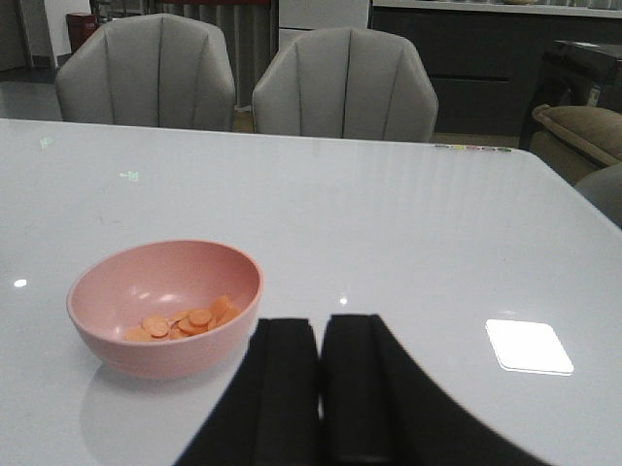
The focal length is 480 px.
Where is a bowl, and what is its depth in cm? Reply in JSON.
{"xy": [165, 277], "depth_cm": 41.0}
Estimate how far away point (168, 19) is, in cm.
136.9
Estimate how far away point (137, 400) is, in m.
0.328
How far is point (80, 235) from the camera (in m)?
0.529
